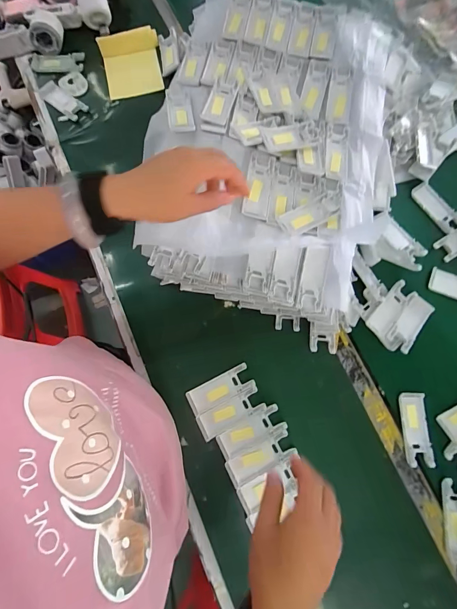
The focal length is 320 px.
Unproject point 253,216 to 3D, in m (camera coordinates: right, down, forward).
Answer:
(0.036, -0.135, 0.484)

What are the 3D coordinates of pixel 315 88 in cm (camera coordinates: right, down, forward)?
(15.0, -37.8, 55.2)

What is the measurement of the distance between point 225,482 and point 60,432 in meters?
0.367

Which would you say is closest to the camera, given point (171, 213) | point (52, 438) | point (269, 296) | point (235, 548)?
point (52, 438)

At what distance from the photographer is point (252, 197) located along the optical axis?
486mm

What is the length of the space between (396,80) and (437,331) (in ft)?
1.509

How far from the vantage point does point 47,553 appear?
0.566 ft

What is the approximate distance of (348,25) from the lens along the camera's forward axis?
55.6 centimetres

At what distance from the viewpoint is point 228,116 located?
487 mm

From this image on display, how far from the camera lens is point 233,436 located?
0.516 meters

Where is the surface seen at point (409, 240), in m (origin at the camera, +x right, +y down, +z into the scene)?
(0.324, -0.119, 0.596)

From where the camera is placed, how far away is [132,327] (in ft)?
1.805

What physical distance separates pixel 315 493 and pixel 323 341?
25.5cm

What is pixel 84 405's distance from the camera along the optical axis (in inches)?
8.87

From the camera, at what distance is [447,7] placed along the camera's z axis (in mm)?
719

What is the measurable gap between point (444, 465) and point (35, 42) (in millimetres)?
1090

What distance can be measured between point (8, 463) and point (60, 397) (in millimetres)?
47

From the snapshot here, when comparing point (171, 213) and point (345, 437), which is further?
point (345, 437)

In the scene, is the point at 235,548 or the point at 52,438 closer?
the point at 52,438

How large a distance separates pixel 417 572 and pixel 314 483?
32.2cm

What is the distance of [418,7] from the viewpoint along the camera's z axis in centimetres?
71.3

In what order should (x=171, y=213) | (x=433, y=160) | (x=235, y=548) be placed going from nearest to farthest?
(x=171, y=213) → (x=235, y=548) → (x=433, y=160)
